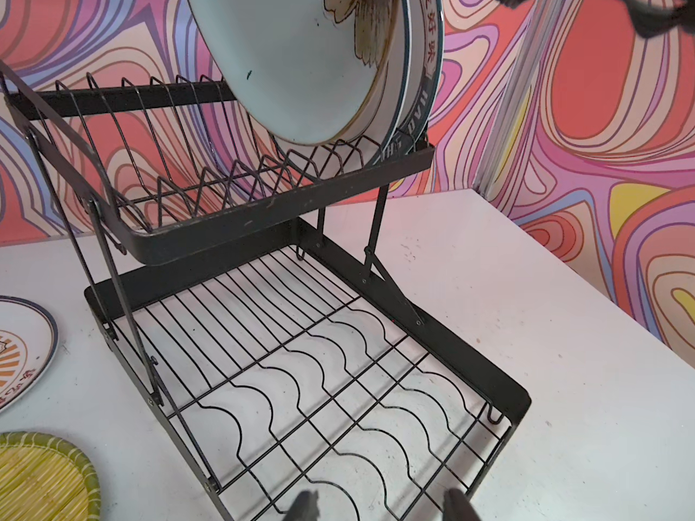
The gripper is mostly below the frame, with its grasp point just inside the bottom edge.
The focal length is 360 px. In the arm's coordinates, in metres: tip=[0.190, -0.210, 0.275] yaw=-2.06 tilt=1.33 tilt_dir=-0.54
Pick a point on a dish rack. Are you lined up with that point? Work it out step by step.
Dish rack: pixel (302, 382)
Where the gripper would land, going straight down: below the image
Gap right in the image ~ -0.034 m
Gap up in the image ~ 0.223 m
Image right, in the arm's axes = (cos(yaw), sin(yaw)) = (cos(-2.06), sin(-2.06)) = (-0.470, -0.883)
Image up, in the arm's axes = (-sin(yaw), cos(yaw)) = (0.883, -0.470)
Move = gap right * image right + gap up * image up = -0.034 * (-0.470, -0.883) + 0.223 * (0.883, -0.470) = (0.213, -0.075) m
Target = tip + move = (0.190, -0.210) + (0.213, -0.075) = (0.403, -0.285) m
Length of the move = sqrt(0.213**2 + (-0.075)**2) = 0.226 m
Lined up (within 0.02 m)? 0.226 >= 0.02, so no
